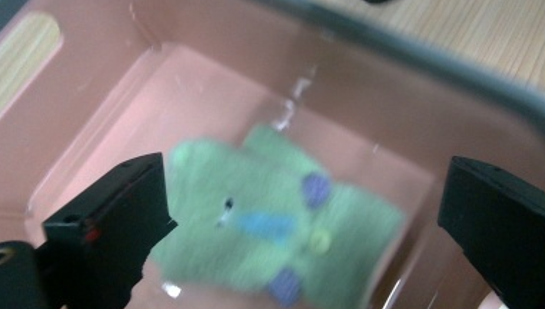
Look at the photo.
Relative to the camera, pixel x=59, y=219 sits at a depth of 6.1 cm.
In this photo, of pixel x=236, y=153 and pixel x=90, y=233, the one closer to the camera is pixel x=90, y=233.
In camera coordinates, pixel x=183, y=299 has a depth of 18.0 cm.
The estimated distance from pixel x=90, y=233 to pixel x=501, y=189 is 9.0 cm.
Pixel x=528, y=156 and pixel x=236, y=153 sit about 11.6 cm from each other.
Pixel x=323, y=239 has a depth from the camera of 14.3 cm.
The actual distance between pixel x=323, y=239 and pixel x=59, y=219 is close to 10.9 cm.
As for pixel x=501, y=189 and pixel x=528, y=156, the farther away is pixel x=528, y=156.
